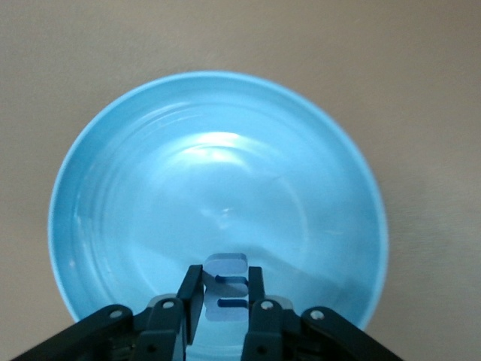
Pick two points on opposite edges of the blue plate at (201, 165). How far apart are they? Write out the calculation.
Actual span ≈ 18.9 cm
Edge pixels: (52, 193), (381, 202)
Span in the image = √((381 - 52)² + (202 - 193)²) = 329 px
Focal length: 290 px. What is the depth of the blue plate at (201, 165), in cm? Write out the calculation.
Depth = focal length × actual span / span in the image = 290 × 18.9 / 329 = 16.7 cm
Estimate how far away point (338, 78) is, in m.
0.18
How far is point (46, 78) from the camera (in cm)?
19.2
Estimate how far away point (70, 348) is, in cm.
9.1
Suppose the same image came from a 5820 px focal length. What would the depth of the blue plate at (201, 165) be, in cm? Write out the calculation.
Depth = focal length × actual span / span in the image = 5820 × 18.9 / 329 = 334.3 cm
